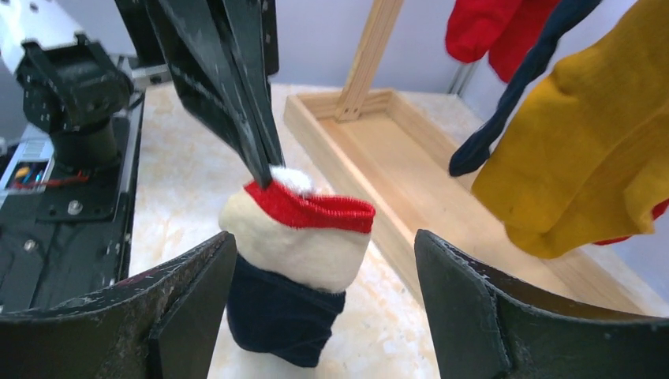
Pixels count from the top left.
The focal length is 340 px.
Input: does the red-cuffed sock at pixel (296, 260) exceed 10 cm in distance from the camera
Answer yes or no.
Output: Yes
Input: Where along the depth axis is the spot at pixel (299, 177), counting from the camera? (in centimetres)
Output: 14.9 cm
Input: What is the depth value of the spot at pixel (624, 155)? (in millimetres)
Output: 267 mm
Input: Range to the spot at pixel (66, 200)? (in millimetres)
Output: 377 mm
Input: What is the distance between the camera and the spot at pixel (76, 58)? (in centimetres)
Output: 33.7 cm
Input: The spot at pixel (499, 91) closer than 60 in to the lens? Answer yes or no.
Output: Yes
